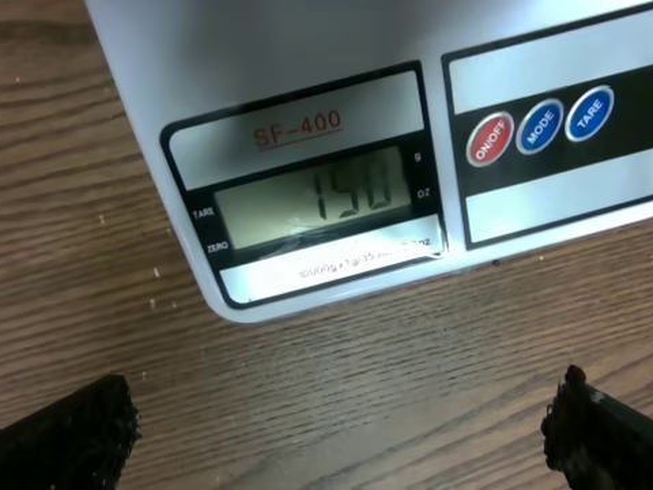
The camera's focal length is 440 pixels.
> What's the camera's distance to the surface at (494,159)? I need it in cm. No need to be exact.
12 centimeters.
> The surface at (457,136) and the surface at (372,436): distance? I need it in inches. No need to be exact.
5 inches.
